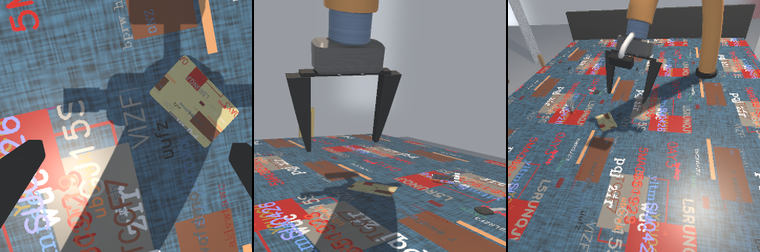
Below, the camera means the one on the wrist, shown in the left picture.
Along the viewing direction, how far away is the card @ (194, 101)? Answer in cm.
About 21.2 centimeters.
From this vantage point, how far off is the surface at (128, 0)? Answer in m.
About 0.199 meters.
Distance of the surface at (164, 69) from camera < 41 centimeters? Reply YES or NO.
YES.
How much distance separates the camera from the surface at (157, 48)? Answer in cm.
About 20.5 centimeters.
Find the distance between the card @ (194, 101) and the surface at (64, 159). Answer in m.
About 0.147 meters.
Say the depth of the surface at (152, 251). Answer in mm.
About 227 millimeters.
